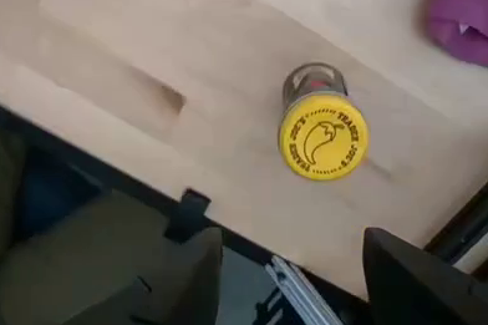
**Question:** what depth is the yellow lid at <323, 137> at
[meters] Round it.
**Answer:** Approx. 0.22 meters

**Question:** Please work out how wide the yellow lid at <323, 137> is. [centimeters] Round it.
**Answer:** Approx. 5 centimeters

